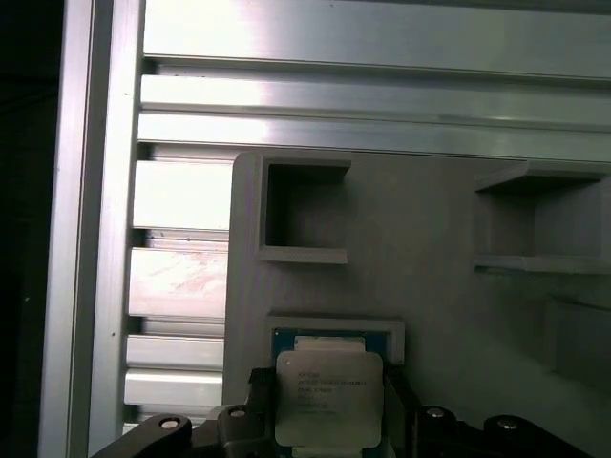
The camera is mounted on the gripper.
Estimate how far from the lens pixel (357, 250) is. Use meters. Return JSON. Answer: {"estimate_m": 0.167}
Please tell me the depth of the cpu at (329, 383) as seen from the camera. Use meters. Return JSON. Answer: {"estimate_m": 0.148}
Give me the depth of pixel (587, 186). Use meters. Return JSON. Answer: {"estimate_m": 0.136}
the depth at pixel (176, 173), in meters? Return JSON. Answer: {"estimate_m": 0.174}
